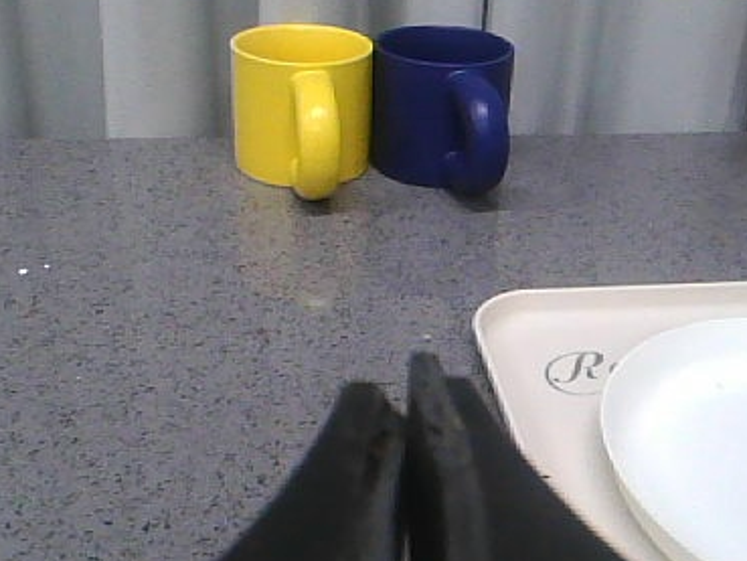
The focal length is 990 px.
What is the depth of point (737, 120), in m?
0.736
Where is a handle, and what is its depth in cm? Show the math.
Position in the image: (316, 128)
Edge pixels: (314, 199), (317, 72)
Apparent size = √((317 − 314)² + (199 − 72)²) = 127 px
True size ≈ 7.5 cm
Depth = focal length × true size ÷ apparent size = 990 × 7.5 ÷ 127 = 58.5 cm
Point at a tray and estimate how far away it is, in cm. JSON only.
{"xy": [551, 345], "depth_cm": 46.7}
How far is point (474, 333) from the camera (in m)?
0.455
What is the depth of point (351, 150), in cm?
62.2
